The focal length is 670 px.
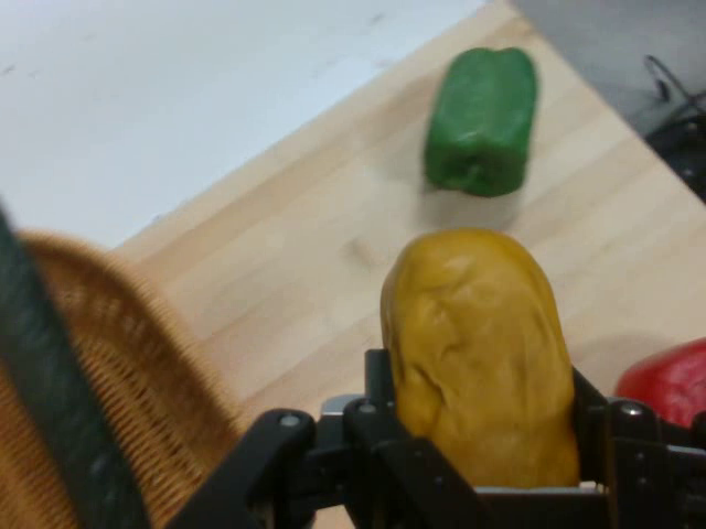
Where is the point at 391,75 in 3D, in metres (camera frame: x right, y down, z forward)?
(0.027, -0.136, 0.481)

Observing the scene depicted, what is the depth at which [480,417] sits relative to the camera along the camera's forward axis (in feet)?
0.48

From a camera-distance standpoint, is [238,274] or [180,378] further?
[238,274]

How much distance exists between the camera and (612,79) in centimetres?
129.6

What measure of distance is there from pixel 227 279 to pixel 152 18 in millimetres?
232

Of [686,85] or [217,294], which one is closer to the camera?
[217,294]

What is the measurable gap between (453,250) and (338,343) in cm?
26.5

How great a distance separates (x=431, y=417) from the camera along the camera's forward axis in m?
0.15

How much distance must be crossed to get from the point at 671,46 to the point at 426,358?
1381mm

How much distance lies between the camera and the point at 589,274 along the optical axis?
0.41 m

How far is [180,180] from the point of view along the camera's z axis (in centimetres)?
47.4

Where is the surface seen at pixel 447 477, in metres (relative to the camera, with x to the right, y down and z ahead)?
(0.014, 0.033, 0.103)

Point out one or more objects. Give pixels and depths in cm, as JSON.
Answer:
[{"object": "wicker basket", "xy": [121, 364], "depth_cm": 41.3}, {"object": "red pepper", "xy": [667, 380], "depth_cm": 33.3}, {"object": "cutting board", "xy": [298, 254], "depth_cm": 44.4}, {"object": "green pepper", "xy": [482, 119], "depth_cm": 38.1}]

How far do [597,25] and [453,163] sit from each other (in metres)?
1.12

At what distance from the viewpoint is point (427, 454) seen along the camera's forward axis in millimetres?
110

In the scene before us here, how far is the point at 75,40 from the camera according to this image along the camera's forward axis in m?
0.53

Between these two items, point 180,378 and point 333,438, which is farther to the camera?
point 180,378

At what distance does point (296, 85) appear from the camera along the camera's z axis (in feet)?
1.60
